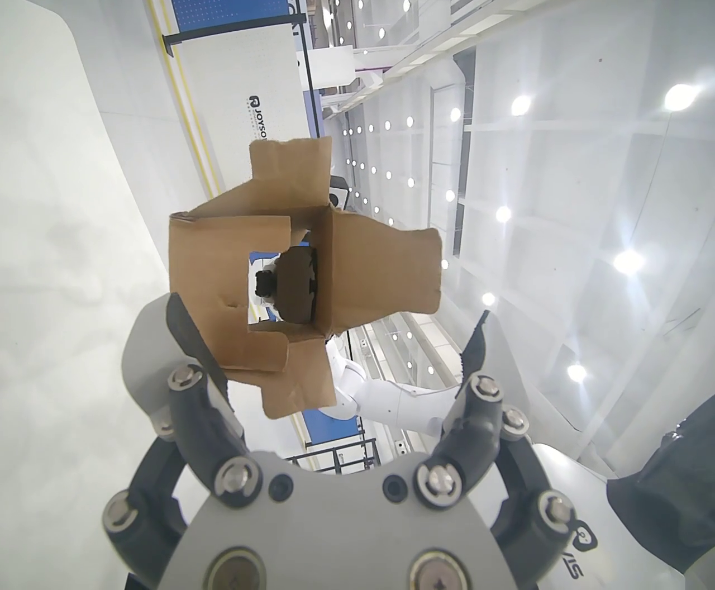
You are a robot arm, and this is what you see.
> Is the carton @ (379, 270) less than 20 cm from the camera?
yes
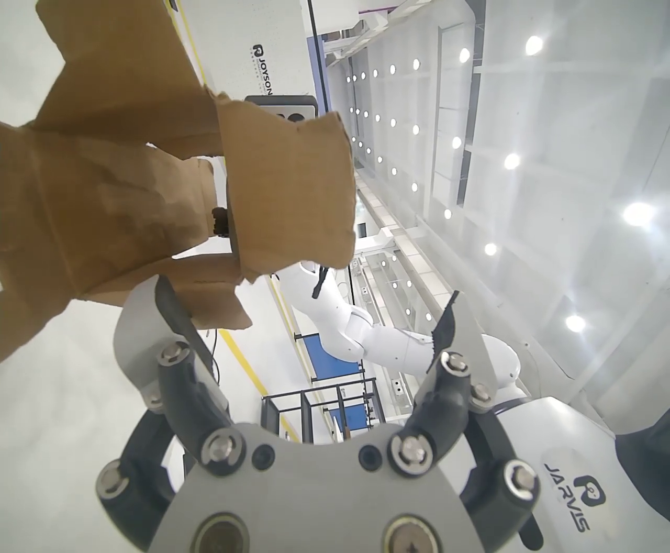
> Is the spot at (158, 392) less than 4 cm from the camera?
no
